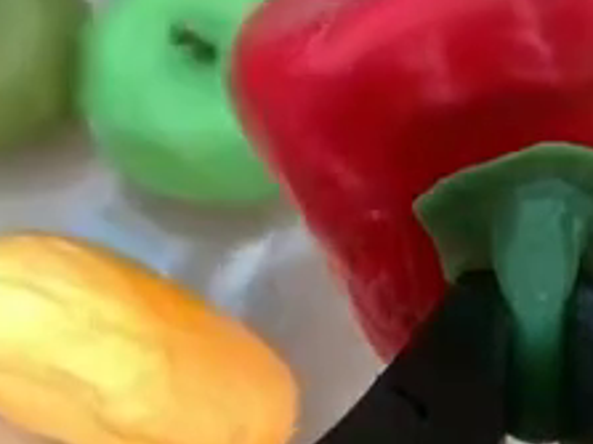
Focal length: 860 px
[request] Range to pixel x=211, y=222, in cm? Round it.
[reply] 30
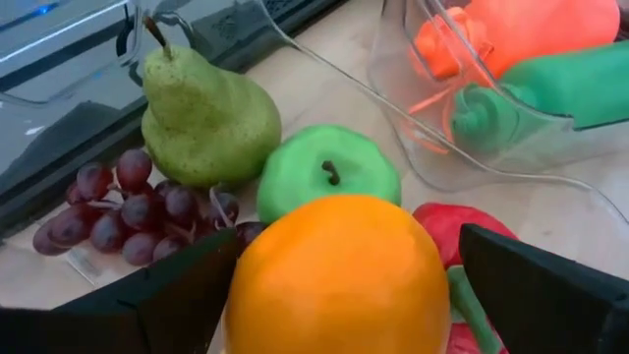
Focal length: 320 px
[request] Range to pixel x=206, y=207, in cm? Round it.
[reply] 16
